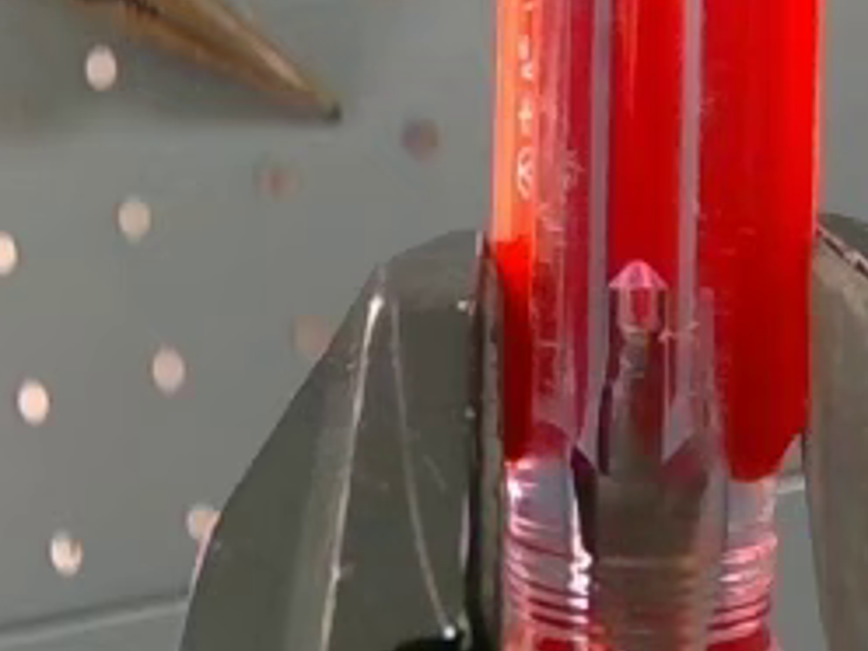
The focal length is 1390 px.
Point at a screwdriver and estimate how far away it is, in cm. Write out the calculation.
Location: (652, 236)
Edge pixels: (491, 233), (813, 241)
Size in pixels = √((813 − 491)² + (241 − 233)²) = 322 px
True size ≈ 2.4 cm
Depth = focal length × true size / size in pixels = 1390 × 2.4 / 322 = 10.4 cm
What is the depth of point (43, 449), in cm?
21.4
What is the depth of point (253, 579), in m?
0.068
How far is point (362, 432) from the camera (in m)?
0.076
